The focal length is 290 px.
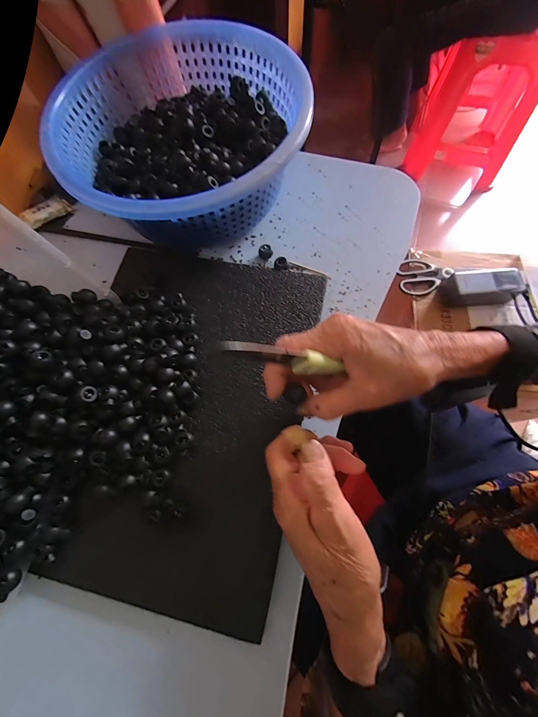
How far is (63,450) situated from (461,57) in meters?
1.728

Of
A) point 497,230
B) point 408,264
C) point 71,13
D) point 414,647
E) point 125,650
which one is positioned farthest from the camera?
point 497,230

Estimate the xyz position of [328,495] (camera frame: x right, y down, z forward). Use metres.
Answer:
(0.038, 0.087, 0.187)

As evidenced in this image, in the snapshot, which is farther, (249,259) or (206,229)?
(249,259)

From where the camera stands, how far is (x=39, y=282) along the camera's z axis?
293mm

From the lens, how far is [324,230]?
1.218ft

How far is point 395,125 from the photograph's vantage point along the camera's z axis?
144.3cm

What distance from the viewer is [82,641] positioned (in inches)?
9.28

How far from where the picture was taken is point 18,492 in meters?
0.243

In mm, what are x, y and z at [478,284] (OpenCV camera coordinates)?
(400, -142, 563)

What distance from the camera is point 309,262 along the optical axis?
35.5cm

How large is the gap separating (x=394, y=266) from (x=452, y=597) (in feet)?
1.053

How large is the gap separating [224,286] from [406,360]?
0.718 ft

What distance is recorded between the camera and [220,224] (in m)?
0.315

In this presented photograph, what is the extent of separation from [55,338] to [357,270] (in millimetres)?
324

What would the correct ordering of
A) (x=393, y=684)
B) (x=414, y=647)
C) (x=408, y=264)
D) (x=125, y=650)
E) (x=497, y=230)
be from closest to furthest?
(x=393, y=684) < (x=125, y=650) < (x=414, y=647) < (x=408, y=264) < (x=497, y=230)

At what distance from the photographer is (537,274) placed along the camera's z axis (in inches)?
24.27

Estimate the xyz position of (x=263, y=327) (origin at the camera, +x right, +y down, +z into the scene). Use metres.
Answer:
(-0.005, -0.033, 0.317)

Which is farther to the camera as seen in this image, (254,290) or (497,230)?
(497,230)

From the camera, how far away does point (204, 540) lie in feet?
0.818

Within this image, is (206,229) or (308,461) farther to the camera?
(206,229)

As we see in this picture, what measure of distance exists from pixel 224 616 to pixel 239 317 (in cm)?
26.4

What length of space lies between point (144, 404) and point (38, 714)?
24.0 centimetres
